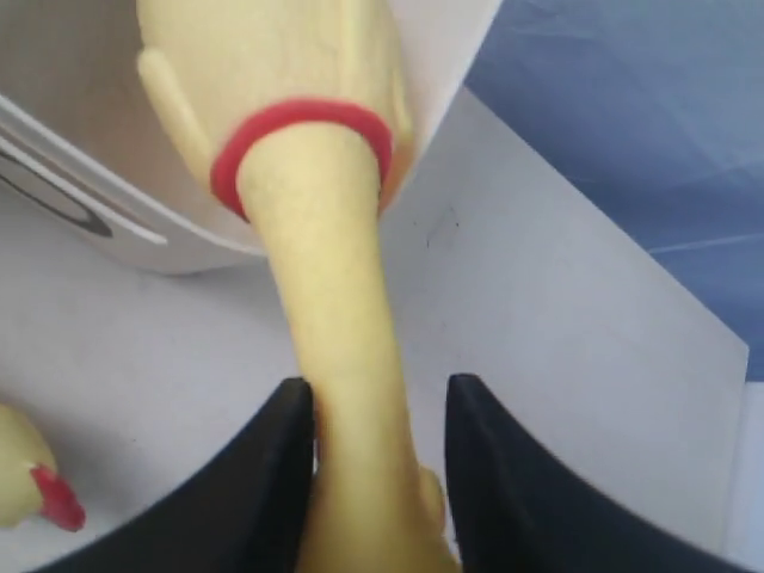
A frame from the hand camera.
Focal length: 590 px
[request] For the small chicken near <32, 488>, what's the left/right correction for the gripper, in centimeters? No need to be exact.
[reply] Left 12cm.
[request] wrist cam says up or down from the tool axis for the small chicken near <32, 488>?
[reply] Down.
[request] Please tell me the depth of the small chicken near <32, 488> as seen from the camera. (in centimeters) No need to be exact.
[reply] 21cm.
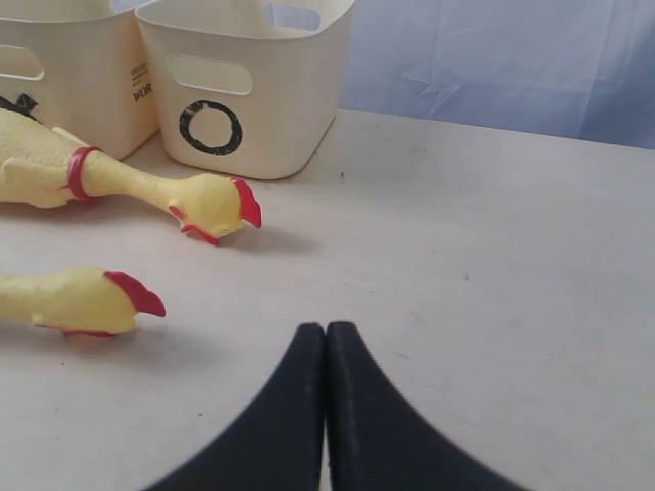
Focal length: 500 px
[request] For the small chicken near <78, 301>, what's the left/right correction for the gripper, in centimeters? No need to be exact.
[reply] Left 14cm.
[request] Please tell me the depth of the small chicken near <78, 301> as seen from the camera. (in centimeters) No need to be exact.
[reply] 30cm.
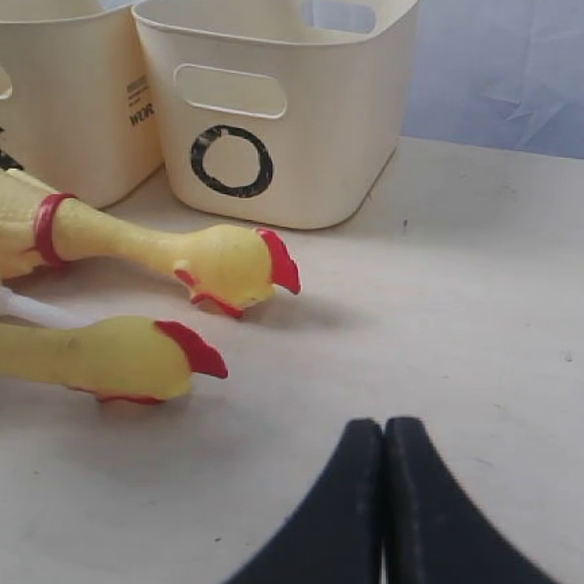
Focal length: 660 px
[request] For the small chicken near <30, 225>, what's the left/right correction for the gripper, in centimeters? No need to be exact.
[reply] Left 22cm.
[request] Please tell me the depth of the small chicken near <30, 225> as seen from the camera. (in centimeters) No need to be exact.
[reply] 41cm.
